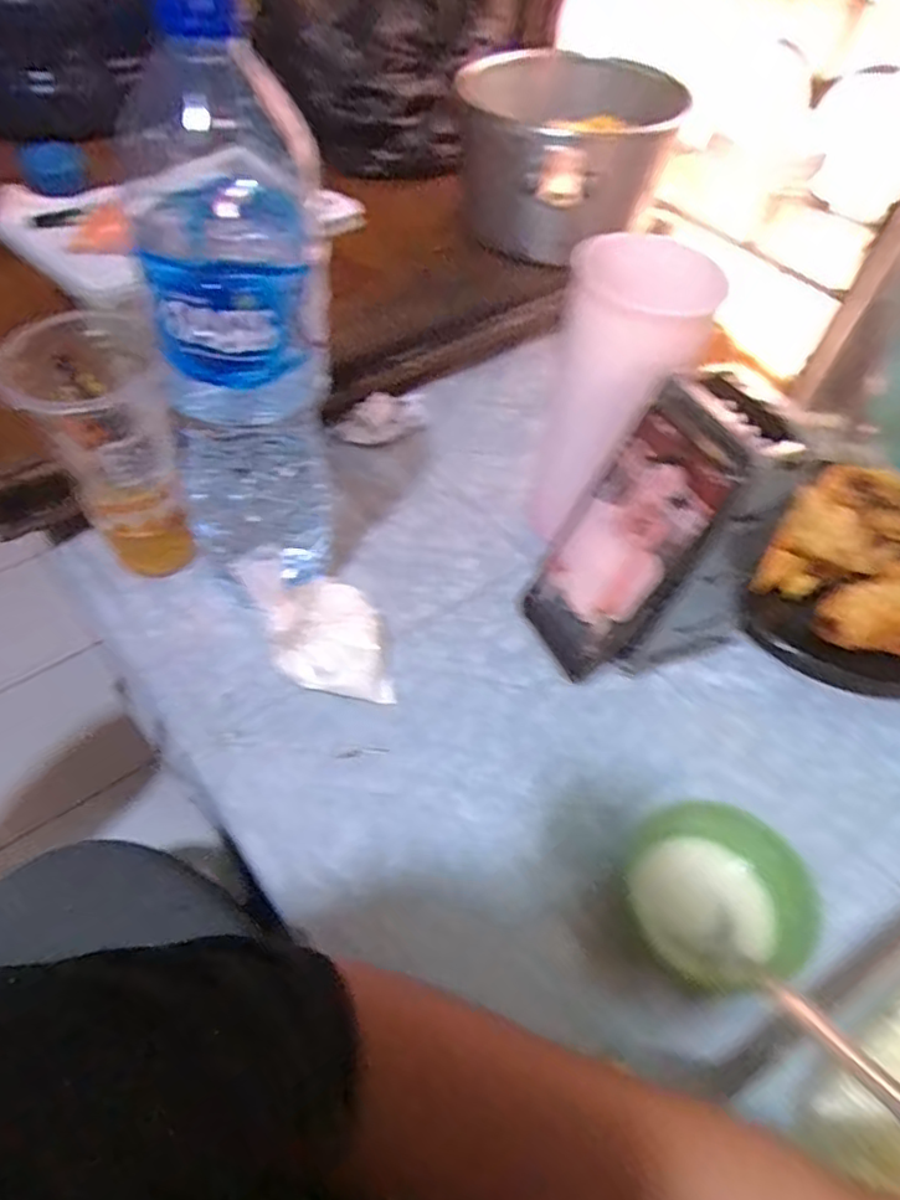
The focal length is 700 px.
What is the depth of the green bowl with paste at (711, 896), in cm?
36.5
